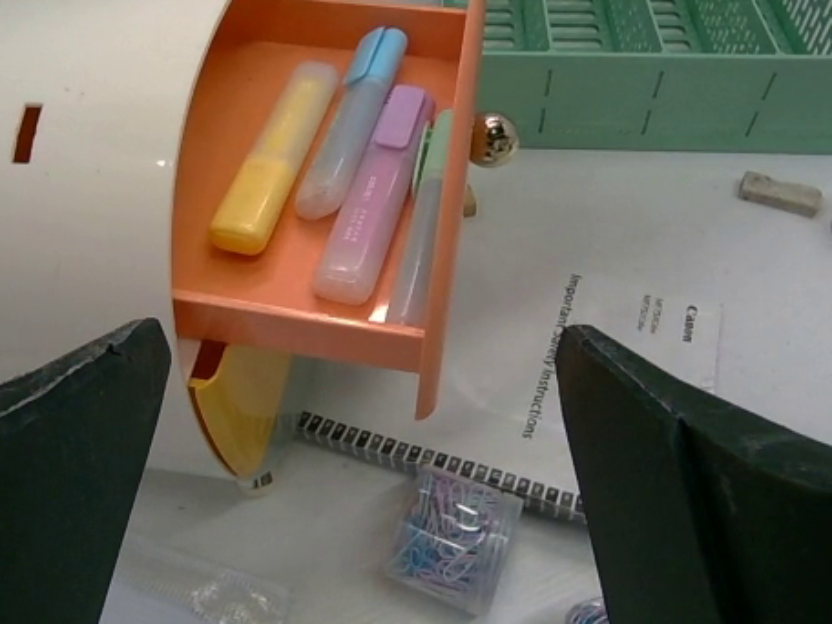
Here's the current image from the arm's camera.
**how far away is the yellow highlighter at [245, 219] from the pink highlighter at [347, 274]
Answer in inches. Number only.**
1.8

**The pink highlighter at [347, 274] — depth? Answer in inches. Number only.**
10.4

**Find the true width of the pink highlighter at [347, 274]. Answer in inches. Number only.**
0.8

